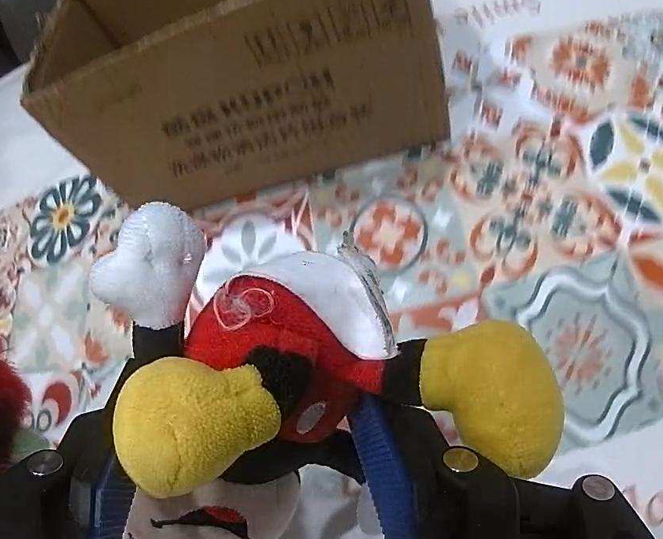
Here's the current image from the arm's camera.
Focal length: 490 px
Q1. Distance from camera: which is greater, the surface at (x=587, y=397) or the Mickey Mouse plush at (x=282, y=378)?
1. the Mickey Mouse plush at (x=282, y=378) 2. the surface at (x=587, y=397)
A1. 2. the surface at (x=587, y=397)

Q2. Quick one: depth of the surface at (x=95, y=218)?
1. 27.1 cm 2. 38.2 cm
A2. 2. 38.2 cm

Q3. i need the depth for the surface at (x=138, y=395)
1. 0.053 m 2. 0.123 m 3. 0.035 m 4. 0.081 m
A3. 4. 0.081 m

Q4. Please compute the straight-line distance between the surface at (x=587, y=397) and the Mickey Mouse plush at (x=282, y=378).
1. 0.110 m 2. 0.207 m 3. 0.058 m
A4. 2. 0.207 m

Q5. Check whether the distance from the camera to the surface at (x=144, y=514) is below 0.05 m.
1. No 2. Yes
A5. 1. No

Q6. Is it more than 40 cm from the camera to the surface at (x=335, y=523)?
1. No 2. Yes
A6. 1. No

